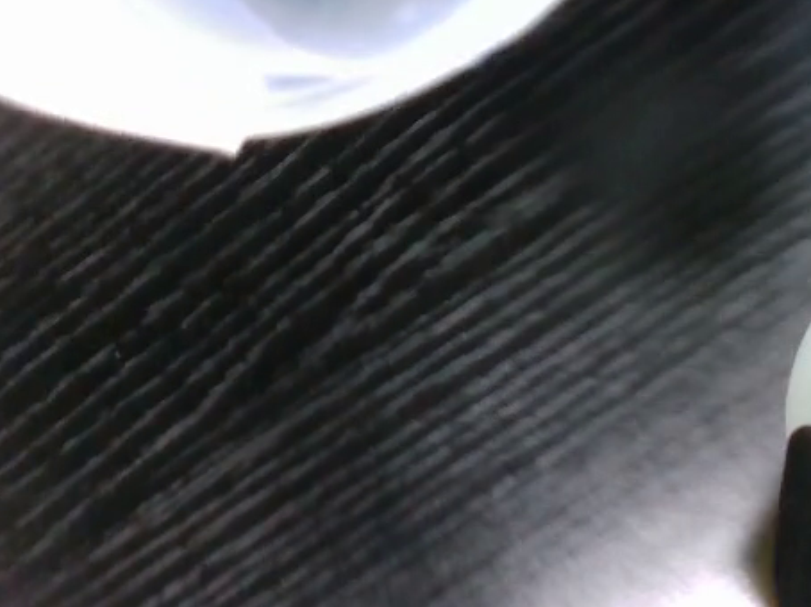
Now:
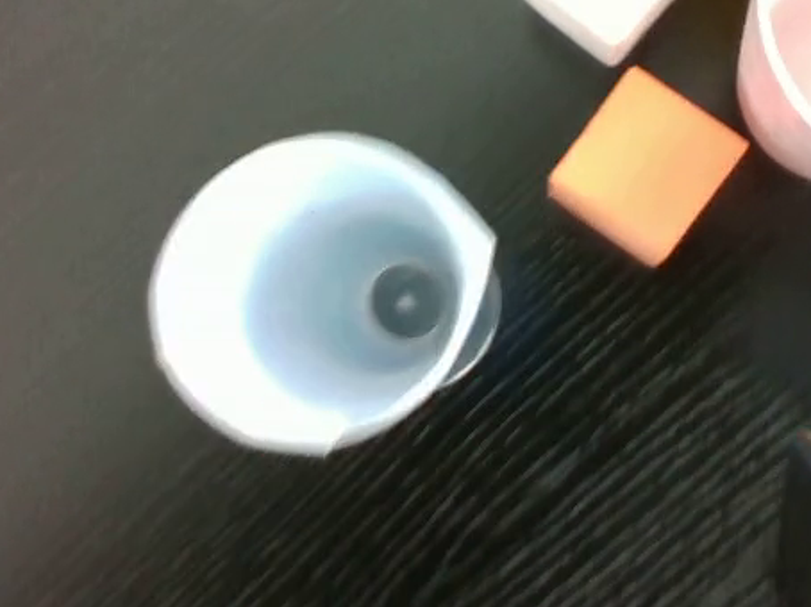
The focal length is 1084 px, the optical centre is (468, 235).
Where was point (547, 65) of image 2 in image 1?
out of view
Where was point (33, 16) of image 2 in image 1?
out of view
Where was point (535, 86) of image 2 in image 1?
out of view
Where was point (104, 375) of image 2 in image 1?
out of view
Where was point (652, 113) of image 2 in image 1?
out of view
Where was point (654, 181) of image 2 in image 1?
out of view
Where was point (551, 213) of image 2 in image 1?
out of view
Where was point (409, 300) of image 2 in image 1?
out of view
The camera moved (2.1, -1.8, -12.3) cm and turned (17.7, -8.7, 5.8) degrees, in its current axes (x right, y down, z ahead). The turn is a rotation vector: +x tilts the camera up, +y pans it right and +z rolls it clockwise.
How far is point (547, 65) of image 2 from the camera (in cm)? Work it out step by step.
Match in image 1: out of view, so can't triangulate
Depth by eye: about 34.2 cm
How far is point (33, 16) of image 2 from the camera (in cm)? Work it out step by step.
Match in image 1: out of view, so can't triangulate
Depth by eye: about 35.7 cm
